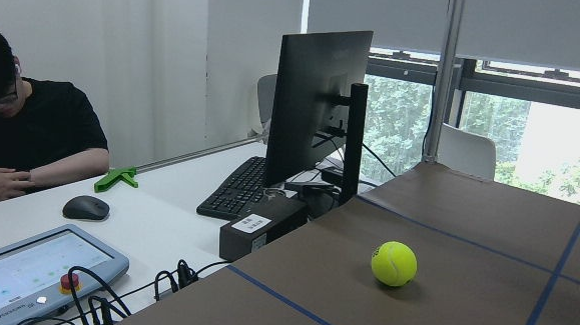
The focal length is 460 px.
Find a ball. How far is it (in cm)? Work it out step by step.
Position in the image: (394, 264)
Endpoints: (371, 264), (416, 264)
Size in the image = 416 - 371 = 45 px
Physical size ≈ 6.7 cm
Distance = focal length * physical size / size in the image = 460 * 6.7 / 45 = 68.5 cm
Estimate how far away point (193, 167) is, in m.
1.444
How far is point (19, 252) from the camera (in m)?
0.878
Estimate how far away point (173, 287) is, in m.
0.773
